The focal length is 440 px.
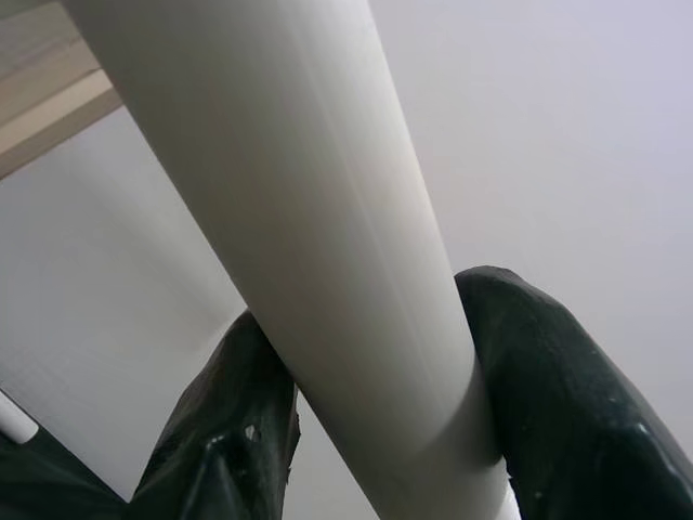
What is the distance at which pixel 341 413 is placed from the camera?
70mm

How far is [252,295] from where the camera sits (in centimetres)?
6.4

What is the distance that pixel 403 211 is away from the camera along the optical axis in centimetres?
6.0

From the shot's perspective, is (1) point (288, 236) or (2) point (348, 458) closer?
(1) point (288, 236)

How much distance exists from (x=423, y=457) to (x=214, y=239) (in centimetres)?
4.8

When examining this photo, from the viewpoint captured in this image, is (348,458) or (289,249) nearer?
(289,249)

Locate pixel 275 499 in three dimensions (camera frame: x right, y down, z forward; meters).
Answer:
(-0.010, 0.035, 0.062)

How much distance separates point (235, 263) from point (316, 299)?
0.013 metres

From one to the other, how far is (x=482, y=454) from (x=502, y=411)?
1.2 centimetres

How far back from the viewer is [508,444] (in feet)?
0.215

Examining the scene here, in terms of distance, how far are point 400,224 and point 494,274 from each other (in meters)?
0.028

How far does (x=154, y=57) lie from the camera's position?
0.198 ft

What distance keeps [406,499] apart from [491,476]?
1.5 cm

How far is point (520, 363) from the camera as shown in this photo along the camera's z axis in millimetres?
63

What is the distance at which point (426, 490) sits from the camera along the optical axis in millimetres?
73

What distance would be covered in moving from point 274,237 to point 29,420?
64.2 cm

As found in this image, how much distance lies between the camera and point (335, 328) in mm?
60

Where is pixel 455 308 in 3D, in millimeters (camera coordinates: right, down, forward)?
(17, 8, 68)

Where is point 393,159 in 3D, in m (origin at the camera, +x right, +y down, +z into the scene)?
(0.006, -0.013, 0.060)

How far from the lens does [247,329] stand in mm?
72
